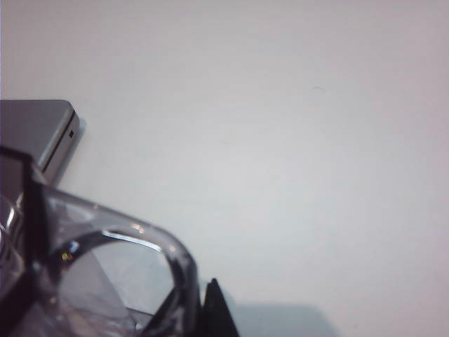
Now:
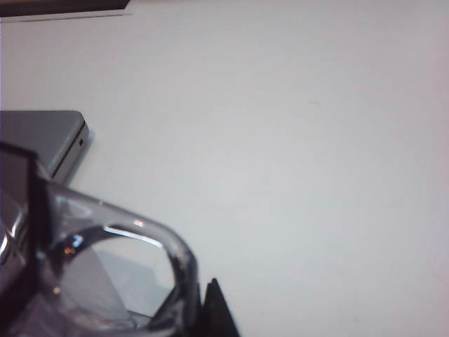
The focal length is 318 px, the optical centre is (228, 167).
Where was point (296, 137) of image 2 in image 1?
[297, 128]
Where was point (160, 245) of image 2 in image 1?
[159, 248]
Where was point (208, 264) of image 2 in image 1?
[206, 266]
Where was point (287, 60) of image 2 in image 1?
[288, 42]
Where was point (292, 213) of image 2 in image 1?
[293, 211]
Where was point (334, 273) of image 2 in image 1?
[335, 276]
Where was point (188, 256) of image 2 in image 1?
[187, 260]
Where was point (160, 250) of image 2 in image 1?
[159, 253]
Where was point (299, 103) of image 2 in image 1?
[301, 90]
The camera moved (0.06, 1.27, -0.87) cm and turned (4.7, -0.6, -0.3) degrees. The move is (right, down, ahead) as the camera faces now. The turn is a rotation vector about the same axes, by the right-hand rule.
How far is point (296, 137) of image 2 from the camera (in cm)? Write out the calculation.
In image 1: (297, 128)
Lens distortion: small
Without the rotation = (297, 128) rotated by (-4.7, 0.6, 0.3) degrees = (300, 155)
Disparity in y = 155 − 137 = 18 px
Pixels from centre = 155 − 167 = -12 px
Depth = (focal length × move down − pixels from centre × move ahead) ÷ disparity = (318 × 1.27 − (-12) × (-0.87)) ÷ 18 = (403.86 − 10.44) ÷ 18 = 393.42 ÷ 18 = 21.9 cm
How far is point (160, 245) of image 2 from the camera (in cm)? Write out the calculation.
In image 1: (159, 248)
Lens distortion: small
Without the rotation = (159, 248) rotated by (-4.7, 0.6, 0.3) degrees = (160, 276)
Disparity in y = 276 − 245 = 31 px
Pixels from centre = 276 − 167 = 109 px
Depth = (focal length × move down − pixels from centre × move ahead) ÷ disparity = (318 × 1.27 − 109 × (-0.87)) ÷ 31 = (403.86 − (-94.83)) ÷ 31 = 498.69 ÷ 31 = 16.1 cm
